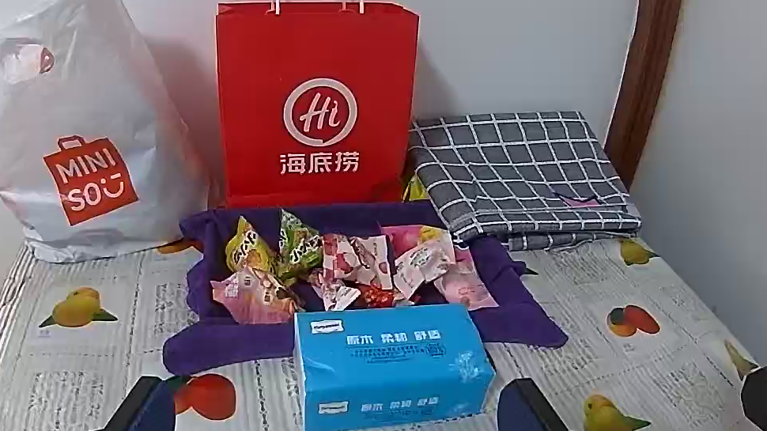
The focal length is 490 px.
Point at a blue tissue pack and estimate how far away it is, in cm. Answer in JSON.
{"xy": [391, 366], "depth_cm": 36.6}
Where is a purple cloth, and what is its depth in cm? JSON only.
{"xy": [217, 350], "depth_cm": 42.0}
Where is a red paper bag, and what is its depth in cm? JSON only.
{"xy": [317, 100], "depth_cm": 52.6}
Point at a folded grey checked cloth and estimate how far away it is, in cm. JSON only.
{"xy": [525, 170], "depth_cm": 66.3}
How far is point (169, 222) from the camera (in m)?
0.551
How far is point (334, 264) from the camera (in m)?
0.480
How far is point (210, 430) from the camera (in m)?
0.372
